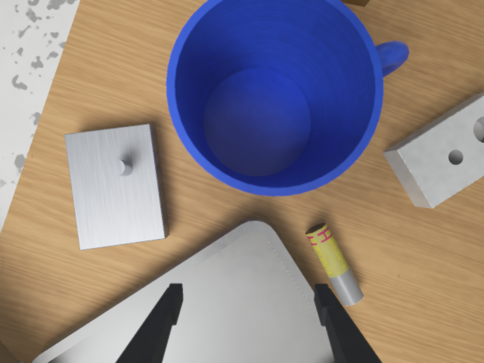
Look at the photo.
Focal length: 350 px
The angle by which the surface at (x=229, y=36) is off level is 87 deg.
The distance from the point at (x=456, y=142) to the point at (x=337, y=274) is 10.5 cm.
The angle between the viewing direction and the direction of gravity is 3 deg.
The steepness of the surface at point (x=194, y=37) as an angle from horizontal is 90 deg.
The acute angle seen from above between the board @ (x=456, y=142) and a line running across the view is 32 deg.
